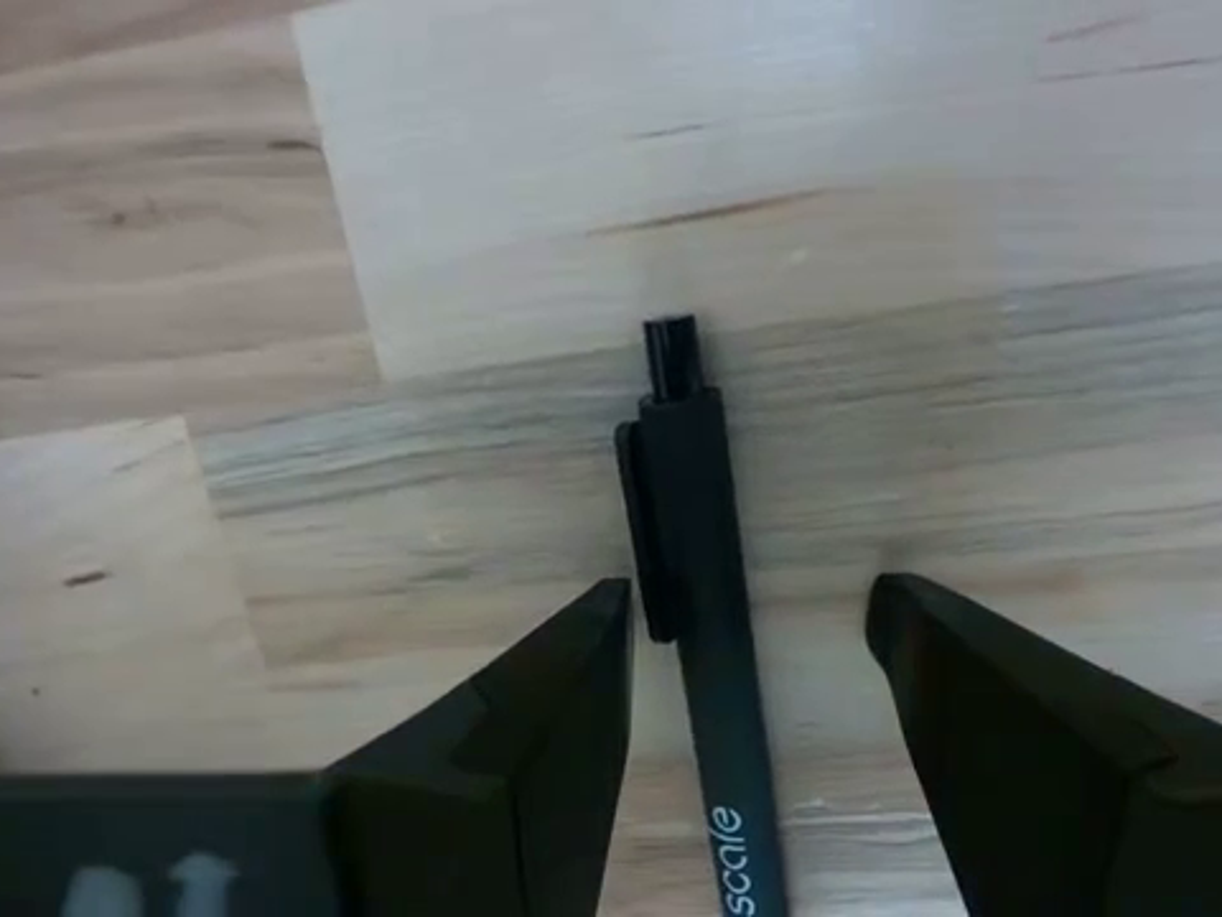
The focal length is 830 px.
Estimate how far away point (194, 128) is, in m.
0.10
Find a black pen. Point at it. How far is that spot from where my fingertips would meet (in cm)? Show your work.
Where the fingertips would meet: pixel (756, 612), depth ≈ 11.0 cm
Black pen: pixel (675, 444), depth ≈ 10.0 cm
Ahead = object depth - fingertip depth = 10.0 - 11.0 = -1.0 cm
Right of the fingertips ≈ -1.1 cm
Down from the fingertips ≈ -2.2 cm
Straight-line distance = sqrt(ahead^2 + right^2 + down^2) = sqrt((-1.0)^2 + (-1.1)^2 + (-2.2)^2) = 2.7 cm
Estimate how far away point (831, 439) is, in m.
0.10
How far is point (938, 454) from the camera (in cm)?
10.5
